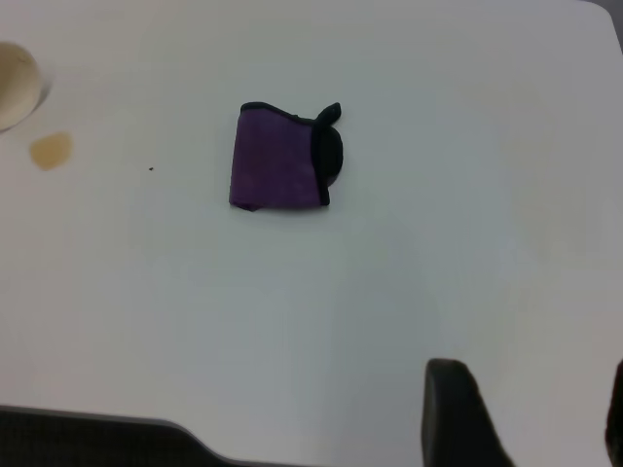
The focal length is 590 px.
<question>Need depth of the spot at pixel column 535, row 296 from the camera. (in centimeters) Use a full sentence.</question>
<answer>From the viewpoint of this photo, the spot at pixel column 535, row 296 is 52.9 centimeters away.</answer>
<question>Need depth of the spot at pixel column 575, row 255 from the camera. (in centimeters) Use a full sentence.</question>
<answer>From the viewpoint of this photo, the spot at pixel column 575, row 255 is 55.3 centimeters away.</answer>
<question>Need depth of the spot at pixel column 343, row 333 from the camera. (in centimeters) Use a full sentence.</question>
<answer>From the viewpoint of this photo, the spot at pixel column 343, row 333 is 50.5 centimeters away.</answer>
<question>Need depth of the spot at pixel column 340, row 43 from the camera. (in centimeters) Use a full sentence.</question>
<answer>From the viewpoint of this photo, the spot at pixel column 340, row 43 is 70.3 centimeters away.</answer>
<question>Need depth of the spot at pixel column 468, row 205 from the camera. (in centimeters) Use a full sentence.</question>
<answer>From the viewpoint of this photo, the spot at pixel column 468, row 205 is 58.1 centimeters away.</answer>
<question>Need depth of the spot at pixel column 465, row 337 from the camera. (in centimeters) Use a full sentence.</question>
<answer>From the viewpoint of this photo, the spot at pixel column 465, row 337 is 50.7 centimeters away.</answer>
